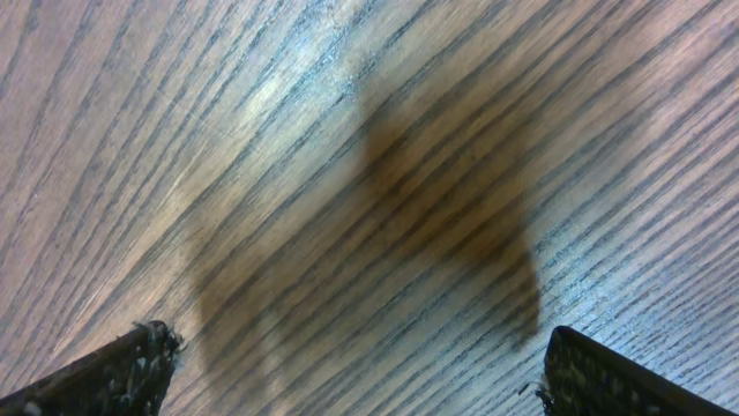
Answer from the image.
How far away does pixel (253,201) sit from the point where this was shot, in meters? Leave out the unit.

0.101

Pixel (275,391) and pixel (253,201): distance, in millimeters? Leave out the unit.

62

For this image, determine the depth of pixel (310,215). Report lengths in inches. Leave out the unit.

4.0

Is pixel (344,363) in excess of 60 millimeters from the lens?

Yes

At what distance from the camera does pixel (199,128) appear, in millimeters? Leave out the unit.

98

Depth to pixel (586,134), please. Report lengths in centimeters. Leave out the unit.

8.8

